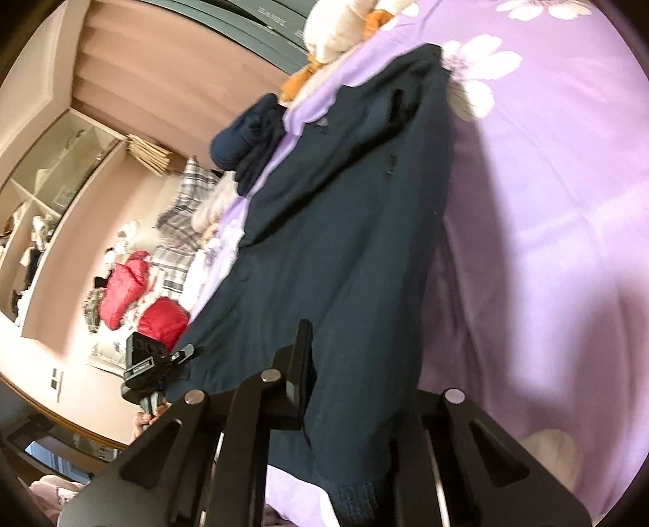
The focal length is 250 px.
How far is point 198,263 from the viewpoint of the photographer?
0.868m

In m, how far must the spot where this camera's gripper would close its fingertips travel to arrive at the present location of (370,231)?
0.101

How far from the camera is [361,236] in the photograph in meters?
0.204

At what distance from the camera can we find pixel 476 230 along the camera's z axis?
0.133 m

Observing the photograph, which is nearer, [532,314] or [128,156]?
[532,314]

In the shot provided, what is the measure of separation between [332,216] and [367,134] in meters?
0.105

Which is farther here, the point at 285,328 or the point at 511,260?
the point at 285,328

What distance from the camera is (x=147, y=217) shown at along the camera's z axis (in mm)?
1354

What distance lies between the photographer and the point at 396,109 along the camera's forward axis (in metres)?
0.232

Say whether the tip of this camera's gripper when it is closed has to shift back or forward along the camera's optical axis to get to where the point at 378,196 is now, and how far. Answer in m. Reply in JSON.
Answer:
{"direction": "forward", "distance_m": 0.085}

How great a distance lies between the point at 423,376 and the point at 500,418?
53 mm

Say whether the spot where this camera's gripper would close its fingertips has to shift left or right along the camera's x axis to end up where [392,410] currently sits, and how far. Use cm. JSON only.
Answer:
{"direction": "right", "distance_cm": 1.8}

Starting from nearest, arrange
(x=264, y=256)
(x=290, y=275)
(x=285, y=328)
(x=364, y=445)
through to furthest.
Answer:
(x=364, y=445) < (x=285, y=328) < (x=290, y=275) < (x=264, y=256)

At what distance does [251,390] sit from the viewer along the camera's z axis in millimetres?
74

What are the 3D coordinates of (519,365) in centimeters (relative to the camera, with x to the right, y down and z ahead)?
(9.1, 4.7, 8.3)

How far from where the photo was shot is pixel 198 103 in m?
1.186

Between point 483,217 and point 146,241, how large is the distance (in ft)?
5.374

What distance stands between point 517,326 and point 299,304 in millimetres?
179

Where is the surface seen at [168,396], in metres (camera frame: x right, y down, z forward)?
(-0.249, 0.209, 0.298)

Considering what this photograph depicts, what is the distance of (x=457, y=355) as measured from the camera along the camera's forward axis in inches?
4.43

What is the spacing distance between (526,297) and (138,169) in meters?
2.263

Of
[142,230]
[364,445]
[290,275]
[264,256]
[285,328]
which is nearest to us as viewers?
[364,445]

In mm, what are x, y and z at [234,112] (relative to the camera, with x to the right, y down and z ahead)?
(-571, -963, 1282)

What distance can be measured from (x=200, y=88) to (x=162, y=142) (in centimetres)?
58.6

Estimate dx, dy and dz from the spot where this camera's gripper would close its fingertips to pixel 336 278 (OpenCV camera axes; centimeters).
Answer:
(0.8, -2.6, 7.6)

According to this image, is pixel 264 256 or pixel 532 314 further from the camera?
pixel 264 256

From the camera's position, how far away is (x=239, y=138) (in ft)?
2.227
